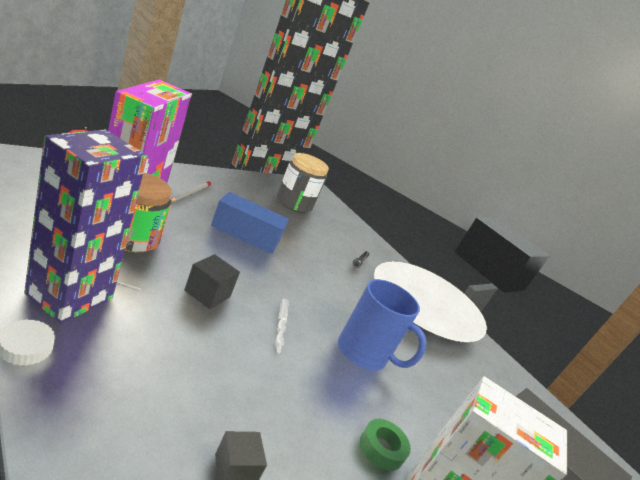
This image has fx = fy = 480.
A straight line from the jar @ (302, 183) to the spot at pixel (83, 262) would be 22.6in long.
By my estimate, the jar @ (302, 183) is 40.2in from the camera.
From the viewpoint of this photo, the mug @ (381, 326) is 25.9in away.
Of the two, the box @ (81, 220) and the spot at pixel (139, 199), the one nearest the camera is the box @ (81, 220).
Along the optical axis, the spot at pixel (340, 311) is offset behind the spot at pixel (139, 218) by 4.8in.
As for the spot at pixel (133, 259) and the spot at pixel (69, 279), the farther away is the spot at pixel (133, 259).
The segment joining the mug @ (381, 326) and the spot at pixel (69, 279) has a length of 15.6in.
The estimated depth of the spot at pixel (49, 331) from the camera is 19.8in.
